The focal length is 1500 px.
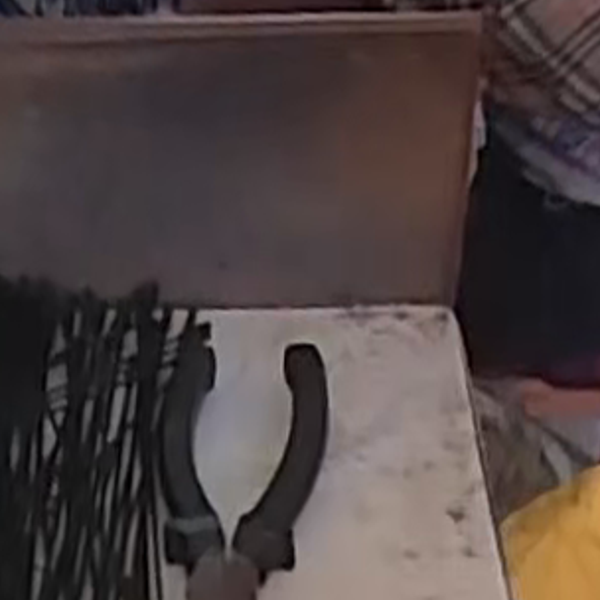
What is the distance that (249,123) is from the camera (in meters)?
0.570

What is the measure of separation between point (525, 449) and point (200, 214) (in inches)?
16.30

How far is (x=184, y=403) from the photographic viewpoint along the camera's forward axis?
539 millimetres

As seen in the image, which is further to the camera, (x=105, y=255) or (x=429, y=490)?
(x=105, y=255)

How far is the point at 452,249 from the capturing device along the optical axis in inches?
23.85

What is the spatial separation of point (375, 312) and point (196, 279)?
73 mm

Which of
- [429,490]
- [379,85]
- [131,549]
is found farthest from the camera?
[379,85]

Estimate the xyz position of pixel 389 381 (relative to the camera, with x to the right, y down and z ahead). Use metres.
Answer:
(0.033, 0.030, 0.554)

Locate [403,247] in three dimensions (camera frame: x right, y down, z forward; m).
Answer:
(0.041, -0.020, 0.600)

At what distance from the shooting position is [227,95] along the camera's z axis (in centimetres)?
56.3

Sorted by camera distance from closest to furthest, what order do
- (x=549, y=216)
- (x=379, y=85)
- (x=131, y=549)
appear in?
(x=131, y=549) → (x=379, y=85) → (x=549, y=216)

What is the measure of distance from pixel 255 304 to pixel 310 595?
17.3 centimetres

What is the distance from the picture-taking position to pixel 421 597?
46.4 centimetres

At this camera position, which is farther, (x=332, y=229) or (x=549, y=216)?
(x=549, y=216)

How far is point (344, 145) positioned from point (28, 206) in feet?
0.407

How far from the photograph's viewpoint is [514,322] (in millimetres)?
1007

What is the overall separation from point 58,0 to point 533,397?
429mm

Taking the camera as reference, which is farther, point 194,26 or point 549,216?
point 549,216

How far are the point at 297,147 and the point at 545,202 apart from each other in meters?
0.443

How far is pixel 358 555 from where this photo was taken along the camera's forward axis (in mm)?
478

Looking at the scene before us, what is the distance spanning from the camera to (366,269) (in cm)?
60.9

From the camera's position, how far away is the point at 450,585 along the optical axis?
0.468 m

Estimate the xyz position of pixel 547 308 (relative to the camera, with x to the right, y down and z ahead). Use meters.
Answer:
(0.164, 0.006, 1.009)
